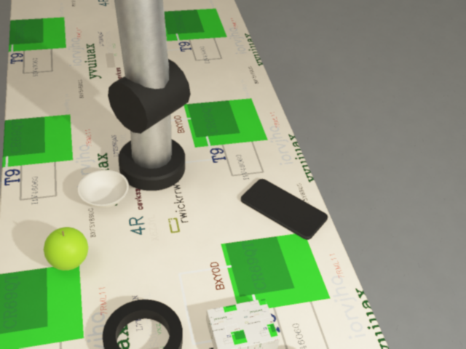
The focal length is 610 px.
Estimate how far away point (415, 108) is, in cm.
244.0
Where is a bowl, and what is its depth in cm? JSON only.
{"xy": [103, 188], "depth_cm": 109.0}
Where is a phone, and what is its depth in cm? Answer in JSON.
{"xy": [285, 209], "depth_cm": 107.7}
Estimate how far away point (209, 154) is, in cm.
117.7
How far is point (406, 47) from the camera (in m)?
2.759
